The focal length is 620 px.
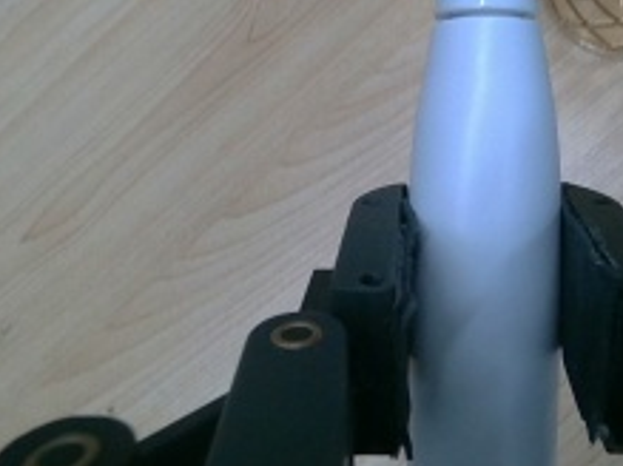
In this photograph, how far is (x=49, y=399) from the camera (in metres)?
0.265

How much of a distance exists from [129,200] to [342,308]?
0.208 m

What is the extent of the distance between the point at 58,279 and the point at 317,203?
0.112 metres

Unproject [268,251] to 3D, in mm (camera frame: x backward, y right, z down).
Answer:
(-246, -15, 7)

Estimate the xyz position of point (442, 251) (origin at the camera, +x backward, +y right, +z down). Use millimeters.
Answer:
(-89, 19, 3)

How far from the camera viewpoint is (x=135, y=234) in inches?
10.43

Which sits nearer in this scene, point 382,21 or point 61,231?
point 382,21

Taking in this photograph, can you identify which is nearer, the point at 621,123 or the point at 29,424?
the point at 621,123

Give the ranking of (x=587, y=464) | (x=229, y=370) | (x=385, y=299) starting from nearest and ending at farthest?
(x=385, y=299) < (x=587, y=464) < (x=229, y=370)

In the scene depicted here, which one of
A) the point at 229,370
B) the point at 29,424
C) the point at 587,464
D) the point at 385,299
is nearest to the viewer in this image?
the point at 385,299

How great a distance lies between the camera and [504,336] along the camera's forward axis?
0.087 meters

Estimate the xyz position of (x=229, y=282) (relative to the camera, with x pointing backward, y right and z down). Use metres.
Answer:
(-0.249, -0.030, 0.019)

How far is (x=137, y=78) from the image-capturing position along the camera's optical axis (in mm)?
276

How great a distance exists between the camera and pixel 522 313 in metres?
0.087

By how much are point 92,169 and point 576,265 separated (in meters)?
0.233

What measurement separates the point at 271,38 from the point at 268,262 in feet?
0.307

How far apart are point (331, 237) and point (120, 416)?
0.347ft

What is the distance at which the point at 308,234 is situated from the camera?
241 mm

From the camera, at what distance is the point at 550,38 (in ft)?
0.731

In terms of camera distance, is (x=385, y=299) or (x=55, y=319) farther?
(x=55, y=319)

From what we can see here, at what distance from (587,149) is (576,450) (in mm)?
106

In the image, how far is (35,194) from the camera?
0.283 metres

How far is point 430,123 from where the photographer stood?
0.089m
